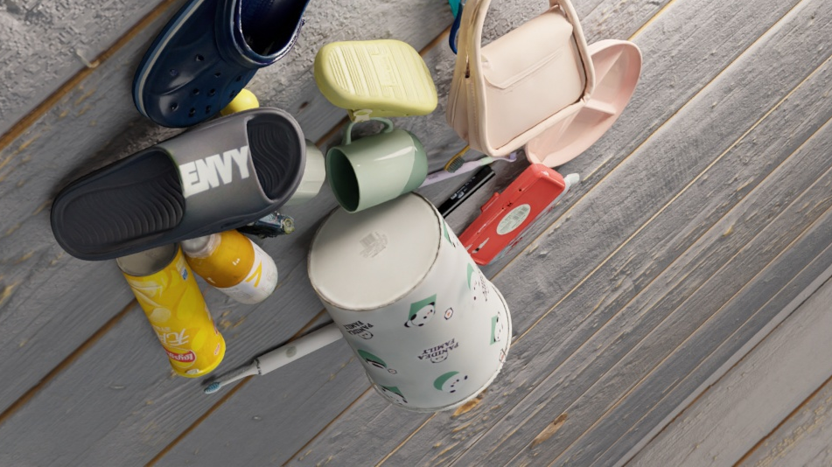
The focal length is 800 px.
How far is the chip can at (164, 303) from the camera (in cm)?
94.2
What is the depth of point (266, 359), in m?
1.147
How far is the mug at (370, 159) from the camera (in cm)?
99.1
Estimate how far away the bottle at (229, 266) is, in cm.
92.2
